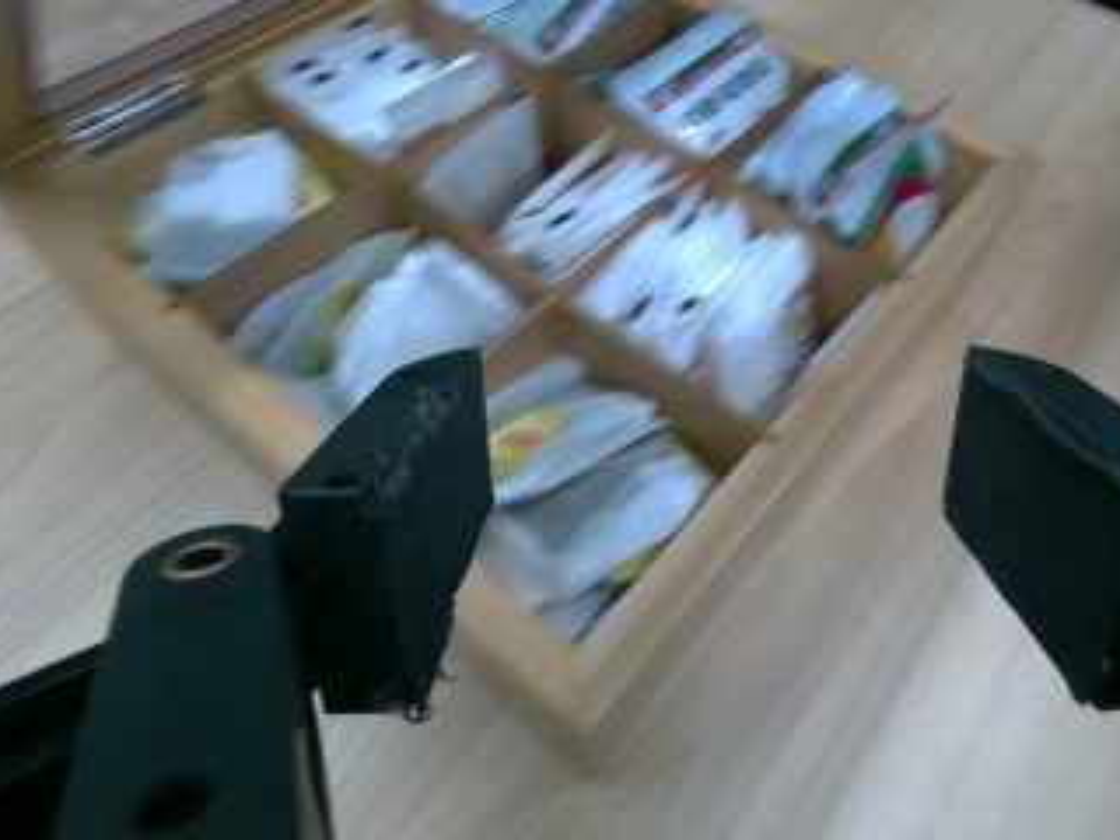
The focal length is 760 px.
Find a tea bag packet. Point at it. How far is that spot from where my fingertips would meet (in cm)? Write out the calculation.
Where the fingertips would meet: at (736, 434), depth: about 11.2 cm
Tea bag packet: at (243, 183), depth: about 23.1 cm
Forward = object depth - fingertip depth = 23.1 - 11.2 = 11.9 cm
Right of the fingertips: about -14.0 cm
Down from the fingertips: about -7.5 cm
Straight-line distance = sqrt(forward^2 + right^2 + down^2) = sqrt(11.9^2 + (-14.0)^2 + (-7.5)^2) = 19.8 cm
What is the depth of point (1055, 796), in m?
0.22
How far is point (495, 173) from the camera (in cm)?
25.3
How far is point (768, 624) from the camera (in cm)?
23.6
